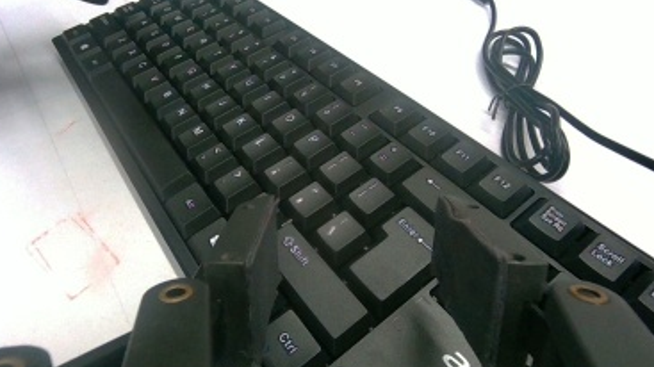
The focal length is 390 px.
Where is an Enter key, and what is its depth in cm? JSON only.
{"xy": [389, 273], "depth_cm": 13.0}
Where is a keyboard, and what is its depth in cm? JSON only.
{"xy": [243, 113], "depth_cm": 18.9}
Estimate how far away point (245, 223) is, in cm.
8.7
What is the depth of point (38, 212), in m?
0.188
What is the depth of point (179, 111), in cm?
19.4
